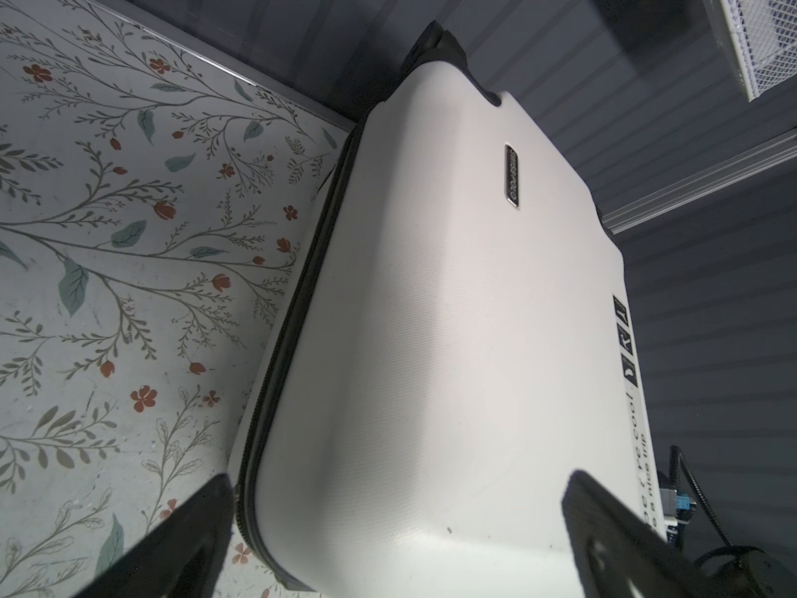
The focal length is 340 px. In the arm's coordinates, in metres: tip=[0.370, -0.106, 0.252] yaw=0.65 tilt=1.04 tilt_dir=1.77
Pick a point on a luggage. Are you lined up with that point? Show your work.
Luggage: at (437, 337)
Spot straight below the gripper: (322, 485)
Error right in the image ≈ 0.037 m
Error up in the image ≈ 0.056 m
Image right, in the arm's axes = (cos(yaw), sin(yaw)) = (cos(0.65), sin(0.65)) = (0.796, 0.605)
Image up, in the arm's axes = (-sin(yaw), cos(yaw)) = (-0.605, 0.796)
Move = error right · image right + error up · image up = 0.037 · (0.796, 0.605) + 0.056 · (-0.605, 0.796) = (-0.004, 0.067) m
New position = tip + move = (0.370, -0.106) + (-0.004, 0.067) = (0.366, -0.039) m
Distance to move = √((-0.004)² + 0.067²) = 0.067 m
Lined up (within 0.02 m)? 0.067 ≥ 0.02, so no
